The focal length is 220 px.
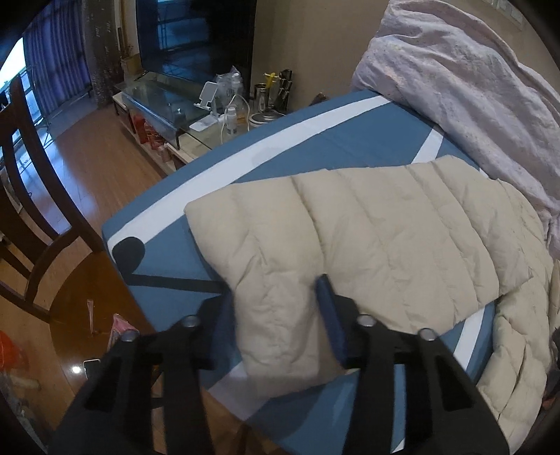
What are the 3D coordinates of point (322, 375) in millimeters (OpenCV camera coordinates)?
(23, 78, 94)

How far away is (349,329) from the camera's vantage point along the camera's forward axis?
0.074 m

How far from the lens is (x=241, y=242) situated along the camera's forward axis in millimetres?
118

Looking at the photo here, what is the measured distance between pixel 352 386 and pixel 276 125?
248 mm

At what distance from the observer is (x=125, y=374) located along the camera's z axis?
4.2 centimetres

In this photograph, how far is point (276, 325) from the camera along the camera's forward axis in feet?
0.321

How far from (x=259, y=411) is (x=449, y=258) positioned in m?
0.182

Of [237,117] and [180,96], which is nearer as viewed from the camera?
[237,117]

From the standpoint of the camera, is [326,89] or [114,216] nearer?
[114,216]

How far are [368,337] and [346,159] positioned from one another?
184 mm

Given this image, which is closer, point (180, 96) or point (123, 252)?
point (123, 252)

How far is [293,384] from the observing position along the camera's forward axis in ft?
0.295

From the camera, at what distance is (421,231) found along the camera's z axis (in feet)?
0.497

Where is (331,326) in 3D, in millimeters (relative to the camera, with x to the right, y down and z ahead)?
(23, 42, 85)

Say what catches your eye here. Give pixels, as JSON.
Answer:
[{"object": "wooden chair", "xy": [32, 196]}, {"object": "glass TV stand", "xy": [168, 105]}]

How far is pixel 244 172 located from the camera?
17.7cm

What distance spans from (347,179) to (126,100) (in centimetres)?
163.0

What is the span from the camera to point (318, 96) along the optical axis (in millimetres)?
655
